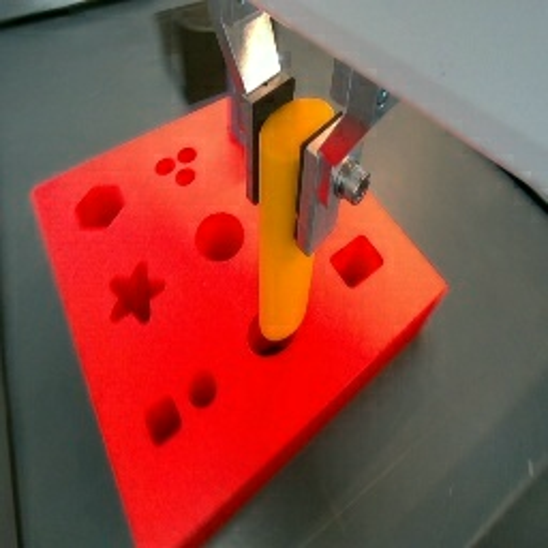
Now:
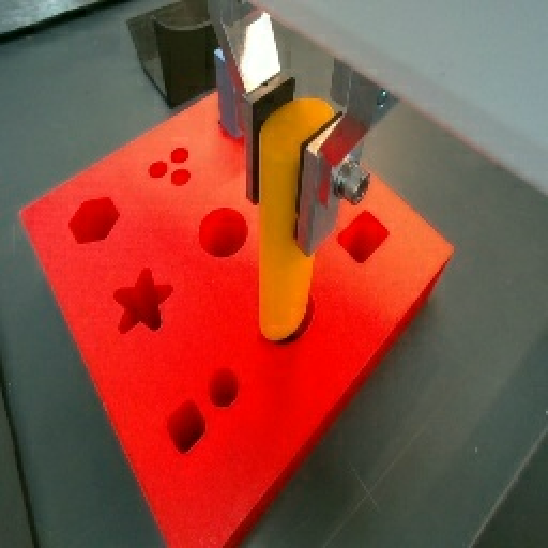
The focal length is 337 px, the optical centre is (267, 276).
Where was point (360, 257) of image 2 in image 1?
[352, 283]
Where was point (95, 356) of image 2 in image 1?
[85, 340]
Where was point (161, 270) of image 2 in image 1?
[157, 265]
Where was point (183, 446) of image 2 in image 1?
[157, 440]
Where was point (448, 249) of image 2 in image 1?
[441, 284]
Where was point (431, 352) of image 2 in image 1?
[417, 384]
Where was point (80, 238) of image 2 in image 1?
[84, 224]
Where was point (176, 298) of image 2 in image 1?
[168, 295]
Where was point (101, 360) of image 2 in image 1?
[90, 345]
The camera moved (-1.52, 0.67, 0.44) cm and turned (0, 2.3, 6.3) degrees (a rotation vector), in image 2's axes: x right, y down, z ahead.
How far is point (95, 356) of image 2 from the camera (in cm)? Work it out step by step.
Match in image 1: (85, 340)
Lens distortion: small, but non-square pixels can throw off triangulation
Depth ≈ 19.8 cm
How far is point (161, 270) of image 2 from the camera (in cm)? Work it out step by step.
Match in image 1: (157, 265)
Lens distortion: small
Without the rotation = (157, 265) rotated by (0, -2.3, -6.3) degrees = (141, 278)
Shift in x = 141 - 161 = -20 px
Pixels from centre = 141 - 267 = -126 px
Depth = (focal length · move right - pixels from centre · move ahead) / shift = (337 · (-1.52) - (-126) · 0.44) / (-20) = (-512.24 - (-55.44)) / (-20) = -456.8 / (-20) = 22.8 cm
